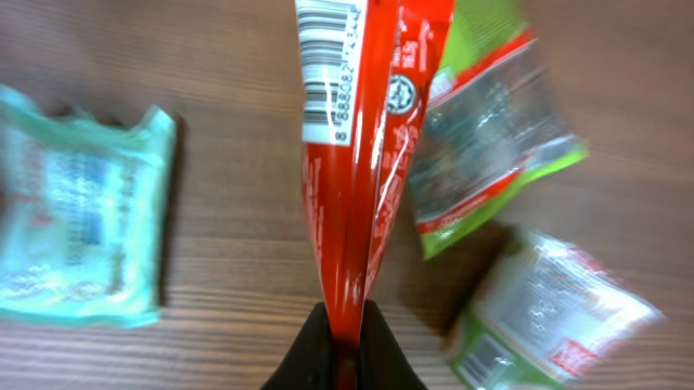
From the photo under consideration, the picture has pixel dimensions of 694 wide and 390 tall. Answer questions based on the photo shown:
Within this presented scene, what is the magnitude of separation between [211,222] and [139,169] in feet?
0.182

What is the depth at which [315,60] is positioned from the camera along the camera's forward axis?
0.245ft

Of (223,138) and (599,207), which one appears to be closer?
(223,138)

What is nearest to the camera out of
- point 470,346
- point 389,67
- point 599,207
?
point 389,67

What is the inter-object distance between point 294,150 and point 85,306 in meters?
0.147

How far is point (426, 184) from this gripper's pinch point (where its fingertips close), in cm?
14.1

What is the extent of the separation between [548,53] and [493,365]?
0.226 metres

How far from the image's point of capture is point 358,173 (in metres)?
0.074

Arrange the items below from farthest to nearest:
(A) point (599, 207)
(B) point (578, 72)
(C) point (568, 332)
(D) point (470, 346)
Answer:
(A) point (599, 207) → (B) point (578, 72) → (D) point (470, 346) → (C) point (568, 332)

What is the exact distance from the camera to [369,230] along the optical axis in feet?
0.250

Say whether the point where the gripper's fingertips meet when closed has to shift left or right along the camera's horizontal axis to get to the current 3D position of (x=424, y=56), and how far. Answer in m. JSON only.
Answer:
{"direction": "right", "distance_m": 0.018}

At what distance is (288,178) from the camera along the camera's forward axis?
0.232 meters

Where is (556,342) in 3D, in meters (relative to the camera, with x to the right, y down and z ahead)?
(0.124, 0.087, 0.206)

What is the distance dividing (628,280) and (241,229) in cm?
33.7

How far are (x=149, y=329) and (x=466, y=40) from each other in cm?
26.9

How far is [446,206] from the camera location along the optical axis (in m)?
0.224

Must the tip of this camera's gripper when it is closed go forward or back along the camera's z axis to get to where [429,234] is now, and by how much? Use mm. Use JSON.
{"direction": "forward", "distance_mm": 132}

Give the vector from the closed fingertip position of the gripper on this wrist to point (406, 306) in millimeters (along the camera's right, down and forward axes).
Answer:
(45, 50, 171)

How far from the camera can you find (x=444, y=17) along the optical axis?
0.248 ft

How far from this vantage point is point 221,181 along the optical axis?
22.3cm

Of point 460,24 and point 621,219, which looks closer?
point 460,24

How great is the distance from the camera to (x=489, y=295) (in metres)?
0.234

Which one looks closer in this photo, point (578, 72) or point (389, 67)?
point (389, 67)

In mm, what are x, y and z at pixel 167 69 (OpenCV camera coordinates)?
(-106, -75, 206)

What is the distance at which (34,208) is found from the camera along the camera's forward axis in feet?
0.568

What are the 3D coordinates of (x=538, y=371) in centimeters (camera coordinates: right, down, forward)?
(11.6, 10.7, 21.3)
